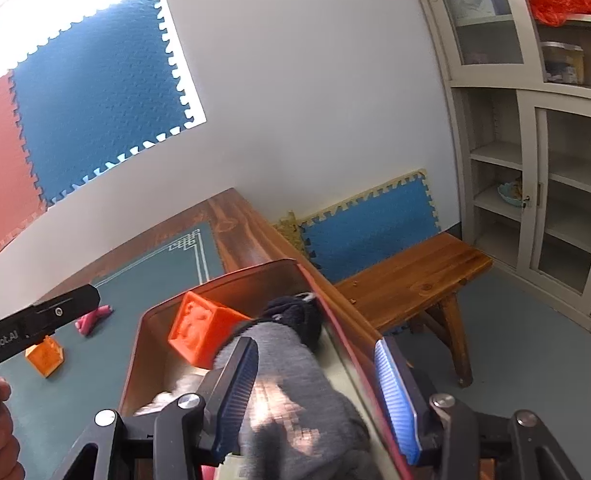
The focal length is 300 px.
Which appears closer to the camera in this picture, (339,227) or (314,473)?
(314,473)

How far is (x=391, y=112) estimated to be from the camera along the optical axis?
101.1 cm

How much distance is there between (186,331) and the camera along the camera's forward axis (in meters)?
0.239

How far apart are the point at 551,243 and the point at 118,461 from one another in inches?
62.81

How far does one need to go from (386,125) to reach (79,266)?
118.8 cm

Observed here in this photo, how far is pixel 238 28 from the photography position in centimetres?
73.5

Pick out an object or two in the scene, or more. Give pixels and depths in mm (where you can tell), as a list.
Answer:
- red tin container (139, 351): 236 mm
- orange cube (46, 357)
- grey sock (298, 402): 109 mm
- pink knotted rope (91, 317)
- wooden bench (412, 286): 726 mm

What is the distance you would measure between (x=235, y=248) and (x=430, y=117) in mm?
1024

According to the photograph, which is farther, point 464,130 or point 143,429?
point 464,130

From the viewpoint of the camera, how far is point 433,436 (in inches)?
2.30

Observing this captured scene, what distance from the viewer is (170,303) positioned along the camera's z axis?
28.7 centimetres

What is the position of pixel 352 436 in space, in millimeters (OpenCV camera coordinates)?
(22, 79, 99)

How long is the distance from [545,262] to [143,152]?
162.2cm

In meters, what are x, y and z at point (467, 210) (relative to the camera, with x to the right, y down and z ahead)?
(0.842, -0.165, 1.286)

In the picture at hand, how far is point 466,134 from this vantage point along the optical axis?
1.120m

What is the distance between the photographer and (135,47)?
2.176ft

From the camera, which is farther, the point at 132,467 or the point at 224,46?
the point at 224,46

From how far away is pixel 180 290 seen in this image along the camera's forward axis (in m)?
0.430
